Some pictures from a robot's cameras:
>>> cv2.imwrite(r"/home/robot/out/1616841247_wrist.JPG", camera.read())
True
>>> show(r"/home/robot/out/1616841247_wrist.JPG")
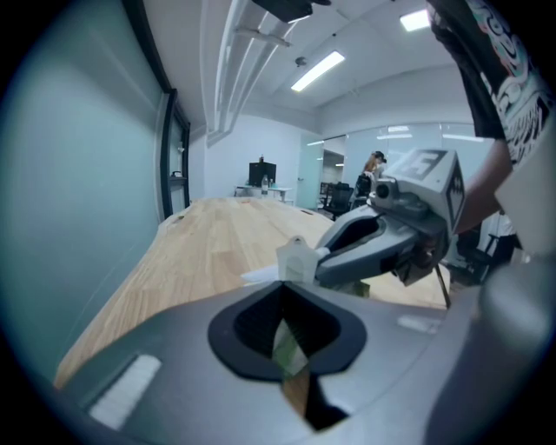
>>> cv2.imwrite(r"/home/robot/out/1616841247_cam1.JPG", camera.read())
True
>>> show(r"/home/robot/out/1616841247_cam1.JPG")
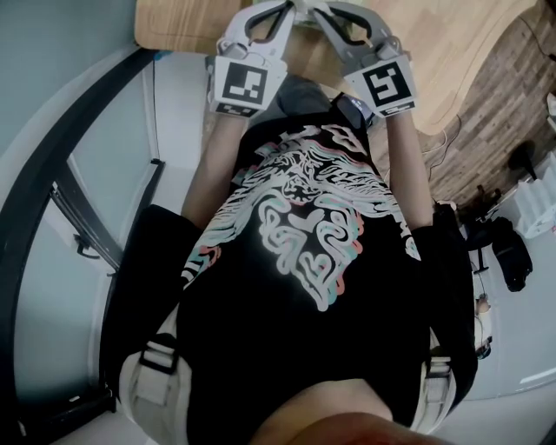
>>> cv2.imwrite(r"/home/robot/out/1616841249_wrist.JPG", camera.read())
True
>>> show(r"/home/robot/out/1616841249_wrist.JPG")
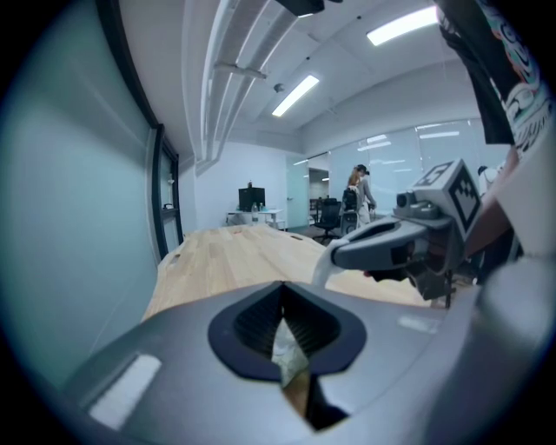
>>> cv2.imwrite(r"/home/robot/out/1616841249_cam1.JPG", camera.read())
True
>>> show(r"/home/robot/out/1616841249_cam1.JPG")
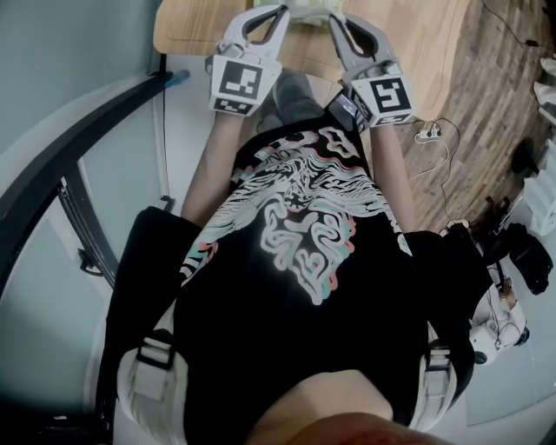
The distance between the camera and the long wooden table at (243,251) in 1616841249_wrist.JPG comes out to 63 cm.
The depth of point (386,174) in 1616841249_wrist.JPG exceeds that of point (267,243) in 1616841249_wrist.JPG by 150 cm.
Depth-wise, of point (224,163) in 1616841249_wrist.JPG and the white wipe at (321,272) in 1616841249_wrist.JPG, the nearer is the white wipe at (321,272) in 1616841249_wrist.JPG.
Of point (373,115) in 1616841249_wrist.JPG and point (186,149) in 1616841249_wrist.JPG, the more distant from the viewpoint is point (373,115) in 1616841249_wrist.JPG.
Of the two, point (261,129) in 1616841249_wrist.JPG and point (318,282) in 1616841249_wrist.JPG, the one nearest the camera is point (318,282) in 1616841249_wrist.JPG.
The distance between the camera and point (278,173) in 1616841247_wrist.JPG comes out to 345 cm.
